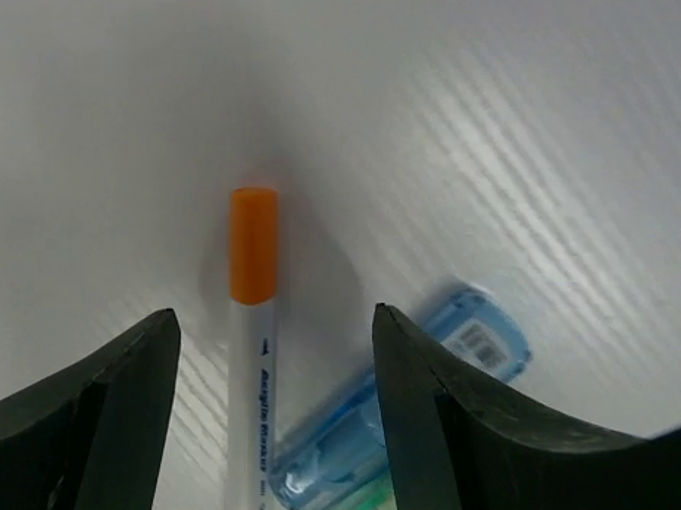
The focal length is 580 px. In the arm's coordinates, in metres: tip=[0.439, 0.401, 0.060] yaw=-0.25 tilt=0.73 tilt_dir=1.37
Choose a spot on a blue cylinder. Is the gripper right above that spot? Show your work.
Blue cylinder: at (346, 453)
Spot straight below the gripper: (277, 308)
Error right in the picture ≈ 0.019 m
Error up in the picture ≈ -0.042 m
Picture right, in the arm's axes = (cos(yaw), sin(yaw)) = (cos(-0.25), sin(-0.25)) = (0.969, -0.247)
Picture up, in the arm's axes = (-sin(yaw), cos(yaw)) = (0.247, 0.969)
Move = error right × picture right + error up × picture up = 0.019 × (0.969, -0.247) + (-0.042) × (0.247, 0.969) = (0.008, -0.045) m
New position = tip + move = (0.439, 0.401) + (0.008, -0.045) = (0.447, 0.356) m
Distance to move = √(0.008² + (-0.045)²) = 0.046 m
Lined up (within 0.02 m)? 0.046 ≥ 0.02, so no
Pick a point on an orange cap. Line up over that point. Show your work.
Orange cap: at (253, 247)
Spot straight below the gripper: (277, 308)
Error right in the picture ≈ -0.005 m
Error up in the picture ≈ 0.017 m
Picture right, in the arm's axes = (cos(yaw), sin(yaw)) = (cos(-0.25), sin(-0.25)) = (0.969, -0.247)
Picture up, in the arm's axes = (-sin(yaw), cos(yaw)) = (0.247, 0.969)
Move = error right × picture right + error up × picture up = -0.005 × (0.969, -0.247) + 0.017 × (0.247, 0.969) = (-0.001, 0.018) m
New position = tip + move = (0.439, 0.401) + (-0.001, 0.018) = (0.438, 0.419) m
Distance to move = √((-0.001)² + 0.018²) = 0.018 m
Already lined up (within 0.02 m)? 0.018 < 0.02, so yes
